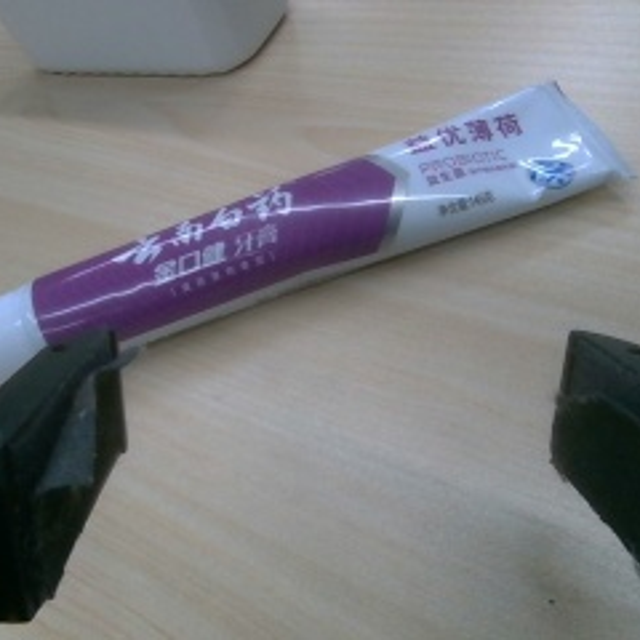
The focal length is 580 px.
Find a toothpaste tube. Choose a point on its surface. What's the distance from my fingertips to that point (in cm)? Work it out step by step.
Where the fingertips would meet: pixel (330, 353), depth ≈ 11.2 cm
Toothpaste tube: pixel (518, 153), depth ≈ 17.2 cm
Ahead = object depth - fingertip depth = 17.2 - 11.2 = 6.0 cm
Right of the fingertips ≈ 6.1 cm
Down from the fingertips ≈ -5.6 cm
Distance = √(ahead² + right² + down²) = √(6.0² + 6.1² + (-5.6)²) = 10.2 cm
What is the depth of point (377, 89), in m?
0.23
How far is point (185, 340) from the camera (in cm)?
18.4
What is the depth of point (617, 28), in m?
0.21
